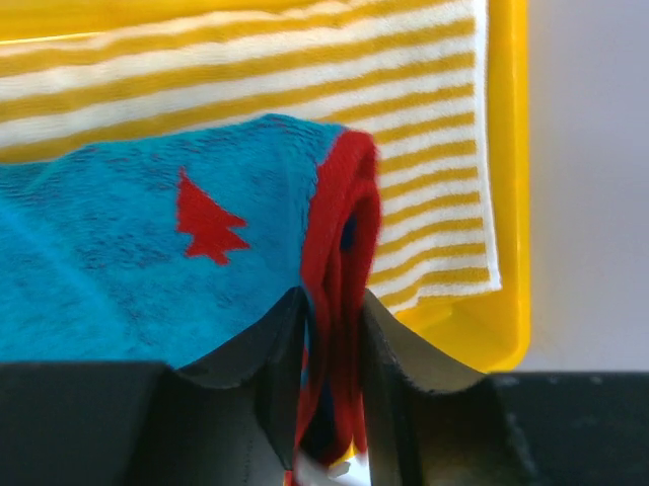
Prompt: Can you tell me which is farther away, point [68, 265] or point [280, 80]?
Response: point [280, 80]

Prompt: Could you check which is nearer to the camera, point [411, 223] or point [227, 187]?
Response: point [227, 187]

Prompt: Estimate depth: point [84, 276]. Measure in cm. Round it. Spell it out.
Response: sixteen centimetres

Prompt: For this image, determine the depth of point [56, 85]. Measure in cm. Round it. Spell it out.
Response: sixteen centimetres

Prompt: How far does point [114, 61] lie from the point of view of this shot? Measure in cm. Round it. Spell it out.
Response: sixteen centimetres

